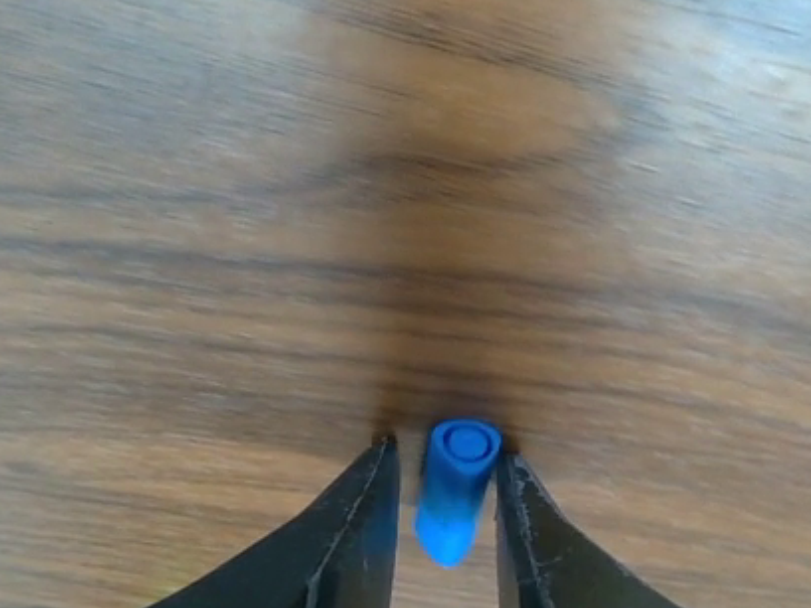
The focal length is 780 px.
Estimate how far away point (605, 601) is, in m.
0.078
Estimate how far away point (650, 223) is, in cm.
11.3
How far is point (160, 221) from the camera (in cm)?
11.5
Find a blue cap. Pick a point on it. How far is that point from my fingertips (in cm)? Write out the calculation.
Where the fingertips would meet: pixel (444, 466), depth ≈ 14.8 cm
Blue cap: pixel (464, 446), depth ≈ 14.0 cm
Forward = object depth − fingertip depth = 14.0 − 14.8 = -0.8 cm
Right of the fingertips ≈ 0.4 cm
Down from the fingertips ≈ -0.5 cm
Distance = √(forward² + right² + down²) = √((-0.8)² + 0.4² + (-0.5)²) = 1.0 cm
